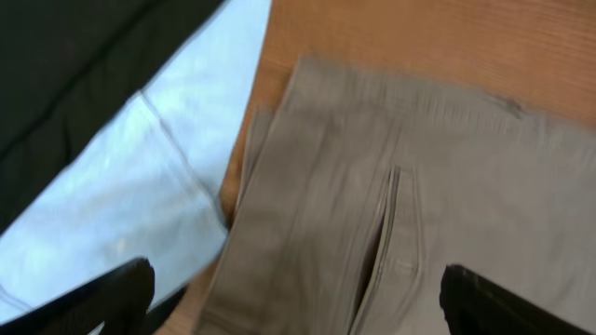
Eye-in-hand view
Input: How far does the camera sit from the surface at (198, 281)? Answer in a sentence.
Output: Its depth is about 22.9 centimetres.
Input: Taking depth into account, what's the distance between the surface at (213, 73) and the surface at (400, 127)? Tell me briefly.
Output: Close to 16.2 centimetres.
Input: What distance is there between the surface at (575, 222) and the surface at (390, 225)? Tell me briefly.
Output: Estimated: 15.0 centimetres.
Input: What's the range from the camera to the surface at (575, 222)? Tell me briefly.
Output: Somewhere near 24.0 centimetres.
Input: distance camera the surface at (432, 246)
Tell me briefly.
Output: 23.6 centimetres or so.
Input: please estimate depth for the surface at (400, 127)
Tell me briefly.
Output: Around 25.1 centimetres.
